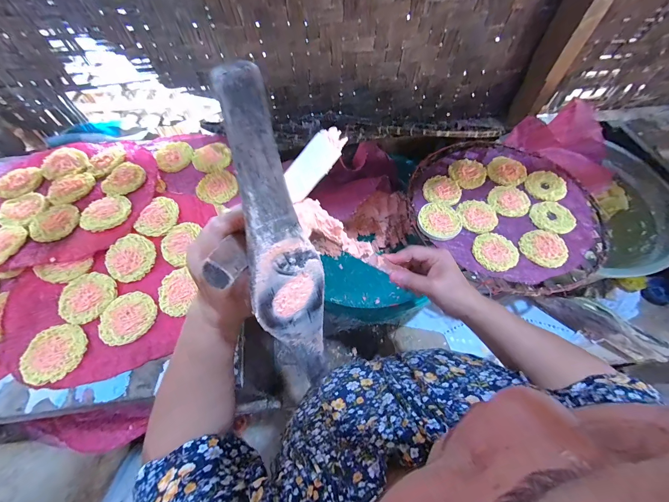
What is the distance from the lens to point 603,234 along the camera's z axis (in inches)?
21.58

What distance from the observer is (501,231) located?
571mm

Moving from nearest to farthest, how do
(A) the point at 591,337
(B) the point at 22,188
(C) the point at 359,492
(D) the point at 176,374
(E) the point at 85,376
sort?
(C) the point at 359,492, (D) the point at 176,374, (E) the point at 85,376, (B) the point at 22,188, (A) the point at 591,337

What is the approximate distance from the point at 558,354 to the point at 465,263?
22.3 centimetres

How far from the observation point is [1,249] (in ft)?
1.53

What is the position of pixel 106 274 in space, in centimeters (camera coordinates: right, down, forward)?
(-37.4, 3.9, 46.6)

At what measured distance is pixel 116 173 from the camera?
0.56 m

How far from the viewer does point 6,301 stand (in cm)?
43.6

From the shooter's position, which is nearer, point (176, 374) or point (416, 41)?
point (176, 374)

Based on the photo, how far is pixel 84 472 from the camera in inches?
35.32

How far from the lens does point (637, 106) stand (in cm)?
87.8

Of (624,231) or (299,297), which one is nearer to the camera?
(299,297)

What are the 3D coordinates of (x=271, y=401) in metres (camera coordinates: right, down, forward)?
(-0.131, 0.310, 0.583)

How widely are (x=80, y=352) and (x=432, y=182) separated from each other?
2.252 feet

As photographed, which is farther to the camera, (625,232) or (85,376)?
(625,232)

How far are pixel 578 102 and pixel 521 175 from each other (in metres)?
0.21

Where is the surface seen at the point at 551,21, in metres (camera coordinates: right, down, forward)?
(0.488, -0.516, 0.639)

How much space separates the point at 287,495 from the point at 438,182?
0.59 m

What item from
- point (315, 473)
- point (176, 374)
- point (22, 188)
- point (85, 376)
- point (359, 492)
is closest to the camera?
point (359, 492)

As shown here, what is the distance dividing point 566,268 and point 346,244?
18.04 inches

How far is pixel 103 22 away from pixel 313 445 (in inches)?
35.36

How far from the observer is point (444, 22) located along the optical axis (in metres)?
0.64

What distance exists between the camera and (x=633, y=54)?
0.75 m
